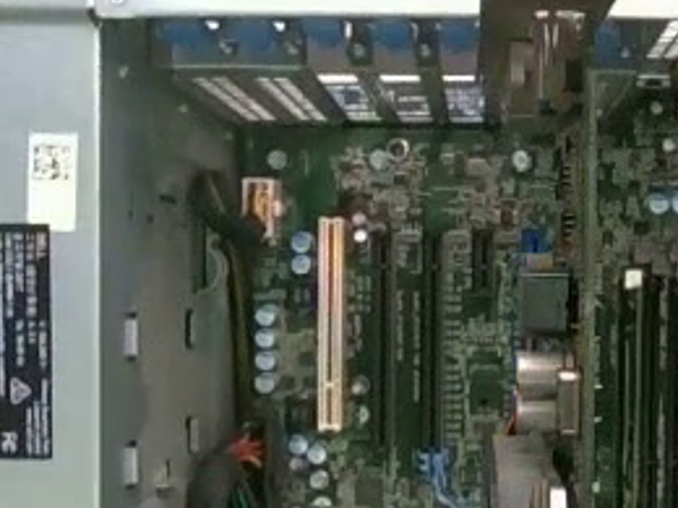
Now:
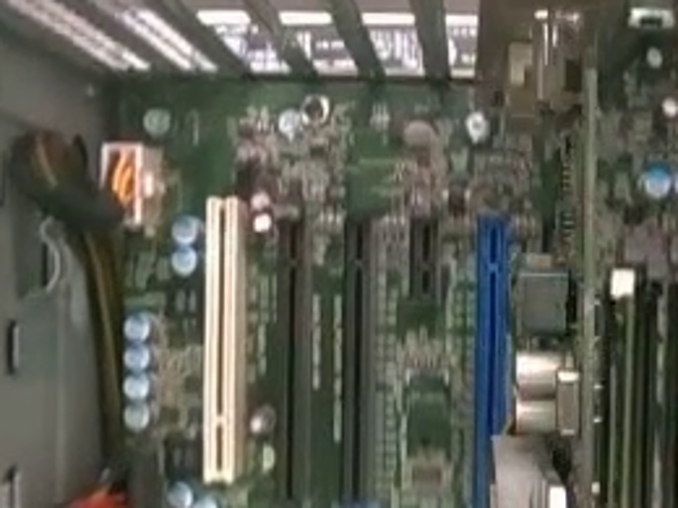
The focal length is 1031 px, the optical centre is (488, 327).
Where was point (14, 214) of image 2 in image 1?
[192, 232]
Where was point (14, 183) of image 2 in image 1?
[194, 210]
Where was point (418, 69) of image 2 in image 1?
[476, 117]
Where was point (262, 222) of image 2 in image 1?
[360, 235]
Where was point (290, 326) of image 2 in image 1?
[381, 314]
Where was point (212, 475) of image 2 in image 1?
[324, 426]
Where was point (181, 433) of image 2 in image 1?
[297, 396]
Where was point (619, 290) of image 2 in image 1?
[630, 284]
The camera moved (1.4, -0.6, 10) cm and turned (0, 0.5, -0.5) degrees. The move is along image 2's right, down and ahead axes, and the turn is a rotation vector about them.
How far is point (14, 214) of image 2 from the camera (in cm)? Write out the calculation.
In image 1: (192, 232)
Lens distortion: small
Without the rotation = (192, 232) rotated by (0, -0.5, 0.5) degrees = (183, 229)
Shift in x = 183 - 14 = 169 px
Pixels from centre = 183 - 488 = -305 px
Depth = (focal length × move right - pixels from centre × move ahead) / shift = (1031 × 1.4 - (-305) × 10) / 169 = (1443.4 - (-3050)) / 169 = 4493.4 / 169 = 26.6 cm
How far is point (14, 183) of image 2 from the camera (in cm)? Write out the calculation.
In image 1: (194, 210)
Lens distortion: small
Without the rotation = (194, 210) rotated by (0, -0.5, 0.5) degrees = (185, 207)
Shift in x = 185 - 14 = 171 px
Pixels from centre = 185 - 488 = -303 px
Depth = (focal length × move right - pixels from centre × move ahead) / shift = (1031 × 1.4 - (-303) × 10) / 171 = (1443.4 - (-3030)) / 171 = 4473.4 / 171 = 26.2 cm
